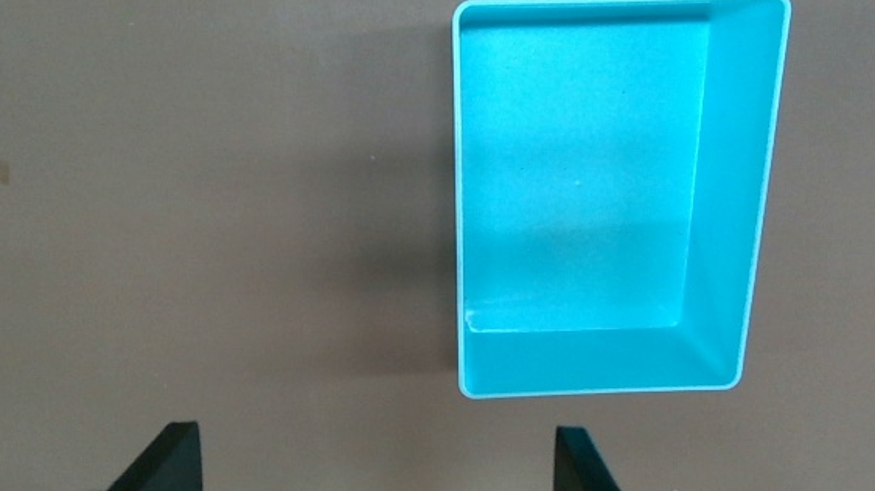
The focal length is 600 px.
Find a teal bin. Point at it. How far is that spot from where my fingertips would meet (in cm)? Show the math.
Where the fingertips would meet: pixel (383, 442), depth ~ 16.4 cm
Teal bin: pixel (614, 118), depth ~ 54.3 cm
Ahead = object depth - fingertip depth = 54.3 - 16.4 = 37.9 cm
Right of the fingertips ~ 18.4 cm
Down from the fingertips ~ -15.4 cm
Distance = sqrt(ahead**2 + right**2 + down**2) = sqrt(37.9**2 + 18.4**2 + (-15.4)**2) = 44.9 cm
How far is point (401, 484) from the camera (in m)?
0.66
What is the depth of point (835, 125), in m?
0.55
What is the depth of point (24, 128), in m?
0.54
